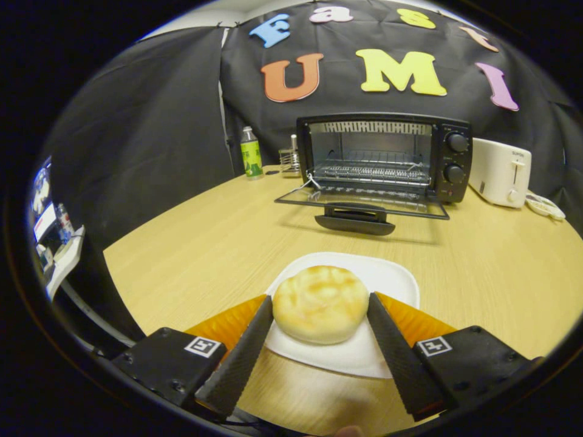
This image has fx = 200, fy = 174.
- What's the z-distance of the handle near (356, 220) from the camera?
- 10.3 inches, roughly.
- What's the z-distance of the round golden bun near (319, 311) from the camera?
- 4.7 inches, roughly.
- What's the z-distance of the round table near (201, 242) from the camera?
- 11.4 inches, roughly.
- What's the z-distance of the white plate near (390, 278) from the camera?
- 6.8 inches, roughly.
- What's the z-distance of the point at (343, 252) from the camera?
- 9.0 inches, roughly.
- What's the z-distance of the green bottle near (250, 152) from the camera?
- 22.5 inches, roughly.
